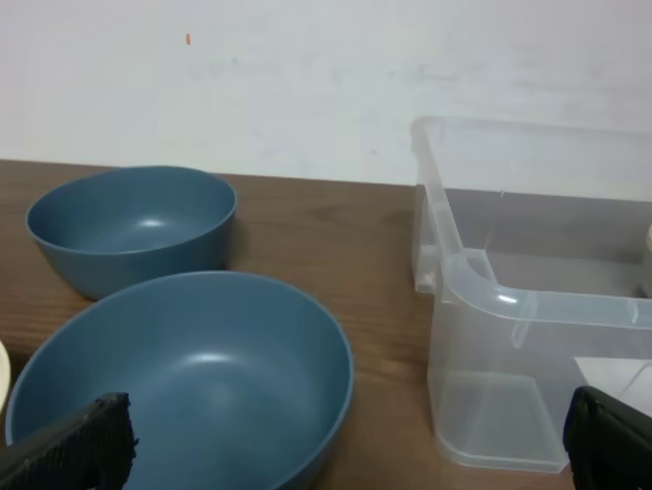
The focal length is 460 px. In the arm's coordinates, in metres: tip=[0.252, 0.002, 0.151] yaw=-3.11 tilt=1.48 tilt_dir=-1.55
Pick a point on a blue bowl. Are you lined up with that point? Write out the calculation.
Blue bowl: pixel (182, 378)
Going straight down, the gripper lands: below the picture
Error right in the picture ≈ -0.094 m
Error up in the picture ≈ 0.153 m
Picture right, in the arm's axes = (cos(yaw), sin(yaw)) = (cos(-3.11), sin(-3.11)) = (-1.000, -0.032)
Picture up, in the arm's axes = (-sin(yaw), cos(yaw)) = (0.032, -1.000)
Move = error right * picture right + error up * picture up = -0.094 * (-1.000, -0.032) + 0.153 * (0.032, -1.000) = (0.099, -0.150) m
Goal = tip + move = (0.252, 0.002) + (0.099, -0.150) = (0.351, -0.148) m
Length of the move = sqrt(0.099^2 + (-0.150)^2) = 0.180 m
Lined up (within 0.02 m)? 0.180 >= 0.02, so no
